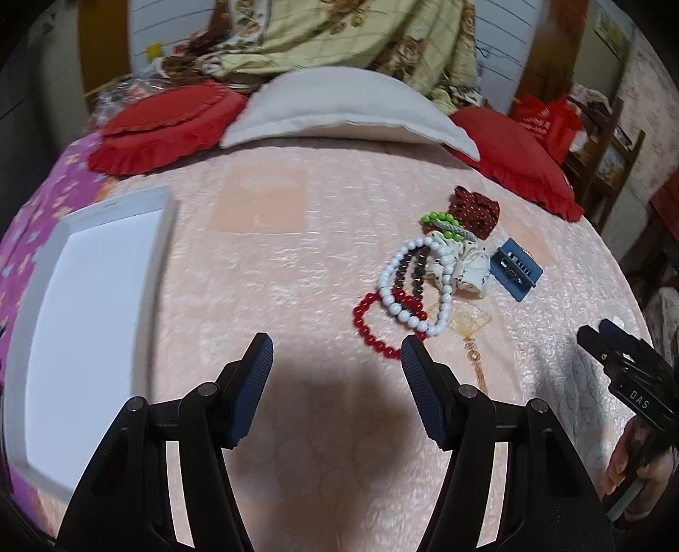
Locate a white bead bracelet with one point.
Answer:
[407, 292]

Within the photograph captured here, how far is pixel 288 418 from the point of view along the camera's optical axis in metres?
0.162

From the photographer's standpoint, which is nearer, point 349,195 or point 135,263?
point 135,263

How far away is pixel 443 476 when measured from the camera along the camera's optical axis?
141 millimetres

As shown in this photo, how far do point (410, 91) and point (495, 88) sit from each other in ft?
3.140

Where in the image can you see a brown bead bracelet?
(409, 271)

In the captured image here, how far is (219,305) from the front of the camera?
207 mm

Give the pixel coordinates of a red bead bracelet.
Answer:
[373,327]

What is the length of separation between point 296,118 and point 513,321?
15.76 inches

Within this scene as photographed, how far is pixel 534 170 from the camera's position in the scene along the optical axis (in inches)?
15.44

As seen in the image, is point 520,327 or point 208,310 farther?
point 520,327

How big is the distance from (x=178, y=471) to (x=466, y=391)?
0.628ft

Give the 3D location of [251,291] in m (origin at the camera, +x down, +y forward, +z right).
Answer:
(0.012, 0.220, -0.073)

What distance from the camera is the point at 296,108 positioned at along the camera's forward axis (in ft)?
1.114

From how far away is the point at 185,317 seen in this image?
0.195m

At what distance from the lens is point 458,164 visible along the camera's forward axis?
41.0 cm

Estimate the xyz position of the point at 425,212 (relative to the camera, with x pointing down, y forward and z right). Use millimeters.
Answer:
(-84, 316, 116)

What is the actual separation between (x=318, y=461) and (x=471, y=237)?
0.254 meters

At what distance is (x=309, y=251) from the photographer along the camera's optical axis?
0.833 ft

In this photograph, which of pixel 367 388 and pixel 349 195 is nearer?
pixel 367 388

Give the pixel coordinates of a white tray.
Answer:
(89, 314)
